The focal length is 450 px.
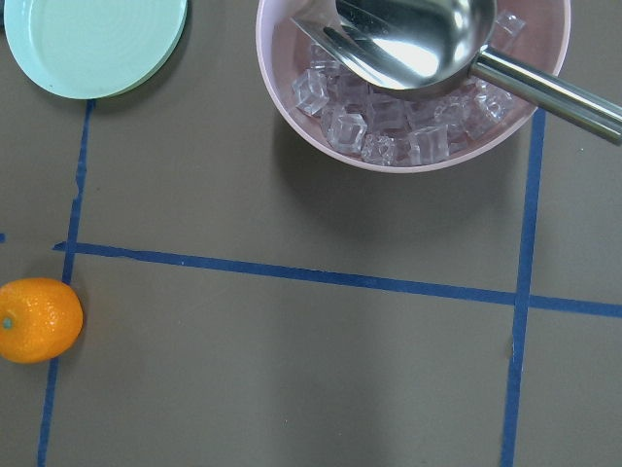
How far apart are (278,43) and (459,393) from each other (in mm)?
306

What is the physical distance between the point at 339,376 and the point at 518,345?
0.146 meters

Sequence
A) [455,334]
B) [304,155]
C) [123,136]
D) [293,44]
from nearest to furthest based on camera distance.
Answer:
[293,44] < [455,334] < [304,155] < [123,136]

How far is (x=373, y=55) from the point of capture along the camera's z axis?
315 mm

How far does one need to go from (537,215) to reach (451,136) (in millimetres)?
105

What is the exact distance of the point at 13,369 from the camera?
1.396 ft

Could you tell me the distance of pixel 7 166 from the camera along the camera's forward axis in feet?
1.448

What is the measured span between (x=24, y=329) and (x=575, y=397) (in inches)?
17.48

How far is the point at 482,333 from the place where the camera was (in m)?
0.363

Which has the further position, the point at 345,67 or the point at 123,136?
the point at 123,136

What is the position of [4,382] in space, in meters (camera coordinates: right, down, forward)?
(-0.293, 0.144, 0.426)

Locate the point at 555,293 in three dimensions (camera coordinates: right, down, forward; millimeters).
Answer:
(193, 49, 357)

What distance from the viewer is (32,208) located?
1.423 feet

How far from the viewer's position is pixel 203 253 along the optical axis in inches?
15.90

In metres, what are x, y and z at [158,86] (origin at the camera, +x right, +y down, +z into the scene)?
(-0.144, -0.137, 0.422)

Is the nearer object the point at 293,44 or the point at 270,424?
the point at 293,44

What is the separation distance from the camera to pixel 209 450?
0.392 meters

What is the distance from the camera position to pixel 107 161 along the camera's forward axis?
1.393ft

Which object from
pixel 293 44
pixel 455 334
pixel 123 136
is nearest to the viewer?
pixel 293 44

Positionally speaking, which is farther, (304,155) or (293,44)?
(304,155)

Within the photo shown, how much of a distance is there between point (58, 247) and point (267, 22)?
0.287m

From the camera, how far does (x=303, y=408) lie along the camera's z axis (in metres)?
0.381

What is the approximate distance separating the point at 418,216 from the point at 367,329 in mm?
104
